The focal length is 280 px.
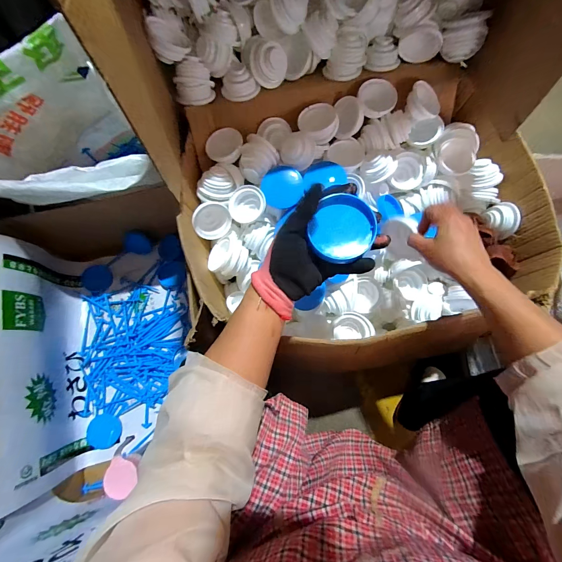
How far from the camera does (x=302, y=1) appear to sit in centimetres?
45.3

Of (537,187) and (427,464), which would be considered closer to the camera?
(427,464)

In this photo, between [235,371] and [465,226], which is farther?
[465,226]

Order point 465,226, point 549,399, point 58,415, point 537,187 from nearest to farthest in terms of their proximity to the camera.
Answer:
point 549,399
point 465,226
point 537,187
point 58,415

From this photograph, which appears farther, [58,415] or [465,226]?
[58,415]

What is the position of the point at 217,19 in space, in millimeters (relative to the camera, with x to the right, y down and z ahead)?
(-112, -461, 493)

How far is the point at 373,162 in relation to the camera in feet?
1.78

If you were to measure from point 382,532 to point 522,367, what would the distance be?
228 mm

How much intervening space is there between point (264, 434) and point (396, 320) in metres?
0.38

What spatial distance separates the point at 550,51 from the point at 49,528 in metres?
1.13

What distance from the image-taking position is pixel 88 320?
777 millimetres

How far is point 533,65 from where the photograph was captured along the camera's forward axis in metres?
0.42

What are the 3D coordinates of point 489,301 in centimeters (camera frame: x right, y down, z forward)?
(24.3, 2.4, 32.5)

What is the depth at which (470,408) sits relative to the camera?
40.9cm

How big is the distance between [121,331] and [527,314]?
2.826 ft

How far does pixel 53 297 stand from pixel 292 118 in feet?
2.37

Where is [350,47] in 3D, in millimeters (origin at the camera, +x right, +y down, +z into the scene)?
(128, -434, 519)

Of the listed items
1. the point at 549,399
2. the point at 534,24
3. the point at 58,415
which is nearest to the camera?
the point at 549,399

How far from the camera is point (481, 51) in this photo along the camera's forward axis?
0.52 m

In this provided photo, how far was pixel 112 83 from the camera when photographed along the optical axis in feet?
0.98

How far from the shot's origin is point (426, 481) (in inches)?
15.60

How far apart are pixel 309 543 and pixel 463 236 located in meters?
0.37

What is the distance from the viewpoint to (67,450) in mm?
636
